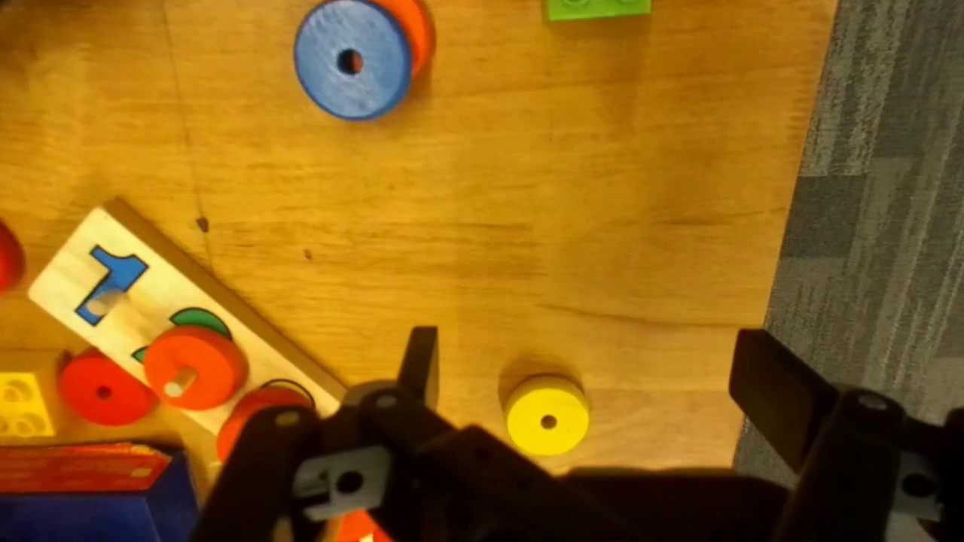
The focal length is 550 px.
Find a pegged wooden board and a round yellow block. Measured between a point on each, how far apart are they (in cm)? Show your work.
Pegged wooden board: pixel (160, 287), depth: about 21.7 cm
Round yellow block: pixel (532, 418), depth: about 23.8 cm
Difference across the image: about 15.8 cm
Depth difference = 23.8 - 21.7 = 2.1 cm
Distance = sqrt(difference across the image^2 + depth difference^2) = sqrt(15.8^2 + 2.1^2) = 15.9 cm
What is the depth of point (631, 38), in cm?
18.7
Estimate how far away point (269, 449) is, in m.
0.098
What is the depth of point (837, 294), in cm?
117.2
